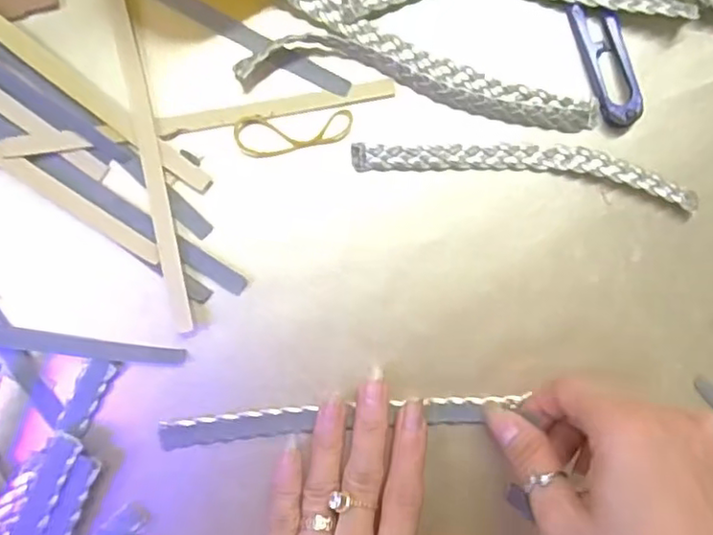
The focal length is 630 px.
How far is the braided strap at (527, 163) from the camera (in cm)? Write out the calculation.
Edges: (351, 147), (692, 193)
Real span ≈ 16.7 cm
Span in pixels = √((692 − 351)² + (193 − 147)²) = 344 px
Depth = focal length × real span ÷ span in pixels = 630 × 16.7 ÷ 344 = 30.6 cm
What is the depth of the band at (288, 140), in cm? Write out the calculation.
Edges: (233, 140), (352, 129)
Real span ≈ 5.5 cm
Span in pixels = √((352 − 233)² + (140 − 129)²) = 120 px
Depth = focal length × real span ÷ span in pixels = 630 × 5.5 ÷ 120 = 28.9 cm
